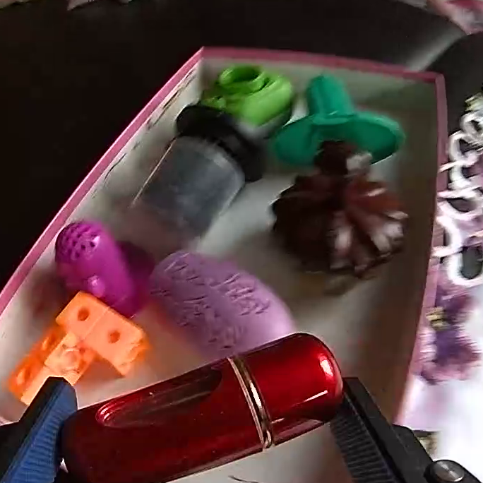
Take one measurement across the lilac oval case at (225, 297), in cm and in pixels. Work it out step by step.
Physical size ≈ 3.5 cm
Edge pixels: (189, 333), (249, 275)
Apparent size = sqrt((249 - 189)^2 + (333 - 275)^2) = 83 px
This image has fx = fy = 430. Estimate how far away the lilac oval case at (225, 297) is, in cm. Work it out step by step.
Distance from the camera = focal length * physical size / apparent size = 430 * 3.5 / 83 = 18.1 cm
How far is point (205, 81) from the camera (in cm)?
32.7
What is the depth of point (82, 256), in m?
0.196
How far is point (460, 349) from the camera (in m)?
0.173
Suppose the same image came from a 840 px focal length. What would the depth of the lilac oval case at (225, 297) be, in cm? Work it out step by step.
Distance from the camera = focal length * physical size / apparent size = 840 * 3.5 / 83 = 35.4 cm
